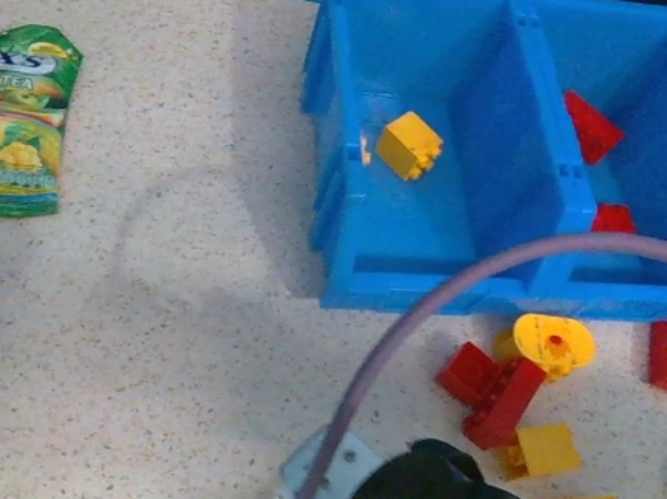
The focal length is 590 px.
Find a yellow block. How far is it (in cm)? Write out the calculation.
Location: (409, 145)
Edges: (389, 125), (430, 167)
Apparent span = sqrt((430 - 389)^2 + (167 - 125)^2) = 59 px
Physical span ≈ 4.8 cm
Distance = focal length * physical span / apparent span = 590 * 4.8 / 59 = 48.0 cm
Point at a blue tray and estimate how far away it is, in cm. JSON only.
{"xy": [483, 58], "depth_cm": 47.3}
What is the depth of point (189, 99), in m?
0.500
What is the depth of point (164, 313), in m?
0.421
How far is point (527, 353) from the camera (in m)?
0.417
